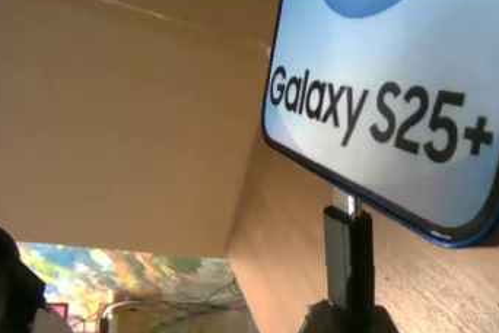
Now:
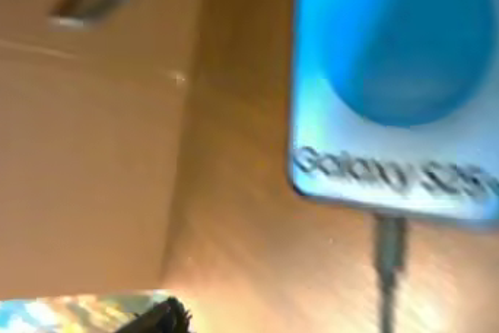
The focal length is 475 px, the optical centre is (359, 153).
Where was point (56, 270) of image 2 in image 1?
[132, 225]
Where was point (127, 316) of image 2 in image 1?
[177, 275]
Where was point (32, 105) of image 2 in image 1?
[132, 64]
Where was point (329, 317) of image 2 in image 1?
[413, 320]
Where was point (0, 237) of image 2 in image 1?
[88, 186]
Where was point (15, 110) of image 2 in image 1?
[116, 66]
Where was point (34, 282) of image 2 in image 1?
[112, 233]
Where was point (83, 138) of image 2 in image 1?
[174, 101]
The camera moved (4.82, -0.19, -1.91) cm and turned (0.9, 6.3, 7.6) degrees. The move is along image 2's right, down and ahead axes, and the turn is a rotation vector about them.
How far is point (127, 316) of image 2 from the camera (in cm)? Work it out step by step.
Match in image 1: (177, 275)
Lens distortion: small
Without the rotation = (177, 275) rotated by (-0.9, -6.3, -7.6) degrees = (133, 317)
Parallax in x = 133 − 127 = 6 px, too small to triangulate
Estimated depth ≈ 241.8 cm
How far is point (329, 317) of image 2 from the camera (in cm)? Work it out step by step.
Match in image 1: (413, 320)
Lens distortion: small
Without the rotation = (413, 320) rotated by (-0.9, -6.3, -7.6) degrees = (383, 322)
Parallax in x = 383 − 329 = 54 px
Pixels from centre = 383 − 359 = 24 px
Depth = (focal length × move right − pixels from centre × move ahead) ÷ parallax = (475 × 4.82 − 24 × (-1.91)) ÷ 54 = (2289.5 − (-45.84)) ÷ 54 = 2335.34 ÷ 54 = 43.2 cm
